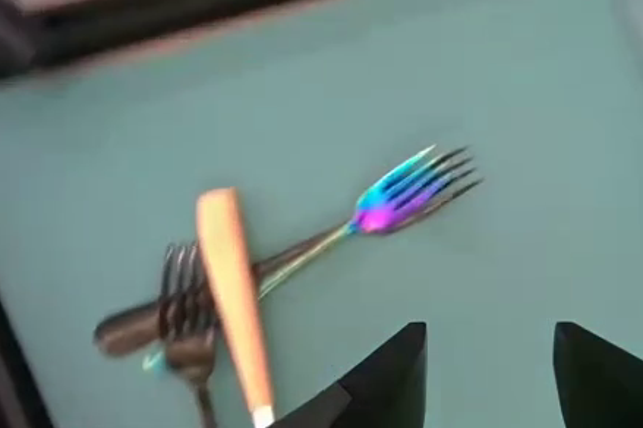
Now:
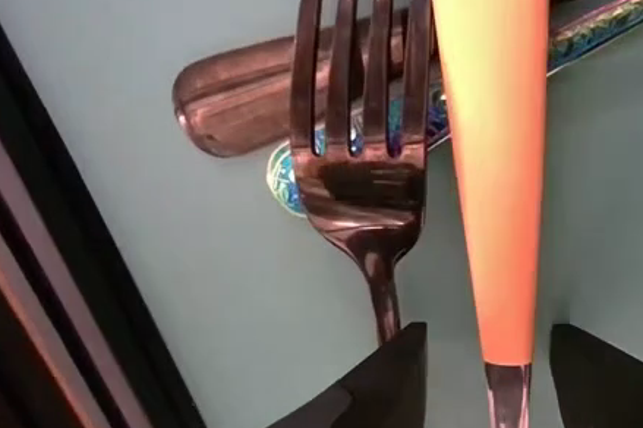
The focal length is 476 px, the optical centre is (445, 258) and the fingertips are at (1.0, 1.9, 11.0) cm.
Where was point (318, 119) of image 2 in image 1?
[169, 330]
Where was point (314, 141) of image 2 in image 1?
[167, 339]
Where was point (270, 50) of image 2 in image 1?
[145, 309]
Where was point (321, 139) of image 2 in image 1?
[171, 338]
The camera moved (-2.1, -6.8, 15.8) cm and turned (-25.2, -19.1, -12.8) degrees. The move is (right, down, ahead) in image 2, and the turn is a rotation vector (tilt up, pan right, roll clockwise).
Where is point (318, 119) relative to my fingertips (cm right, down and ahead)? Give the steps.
In image 1: (169, 330)
Lens distortion: too large to triangulate
Depth by eye ≈ 9.3 cm
Right of the camera = (x − centre x) × depth / focal length = (318 − 445) × 9.3 / 476 = -2.5 cm
Down from the camera = (y − centre y) × depth / focal length = (119 − 258) × 9.3 / 476 = -2.7 cm
Offset = (right, down, depth) − fingertips = (-2.5, -2.7, 9.3) − (1.0, 1.9, 11.0) = (-3.5, -4.6, -1.7) cm
If I closed now, would that point be between the fingertips? no
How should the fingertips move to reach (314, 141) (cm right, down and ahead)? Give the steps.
In image 1: (167, 339)
Lens distortion: small
Corrected for the turn = (167, 339) rotated by (25.2, 19.1, 12.8) degrees = (357, 86)
Disparity in y = 86 − 141 = -55 px
Pixels from centre = 86 − 258 = -172 px
Depth = (focal length × move down − pixels from centre × move ahead) / disparity = (476 × (-6.8) − (-172) × 15.8) / (-55) = (-3236.8 − (-2717.6)) / (-55) = -519.2 / (-55) = 9.4 cm
Right of the camera = (x − centre x) × depth / focal length = (314 − 445) × 9.4 / 476 = -2.6 cm
Down from the camera = (y − centre y) × depth / focal length = (141 − 258) × 9.4 / 476 = -2.3 cm
Offset = (right, down, depth) − fingertips = (-2.6, -2.3, 9.4) − (1.0, 1.9, 11.0) = (-3.6, -4.2, -1.6) cm
If I closed now, would that point be between the fingertips? no
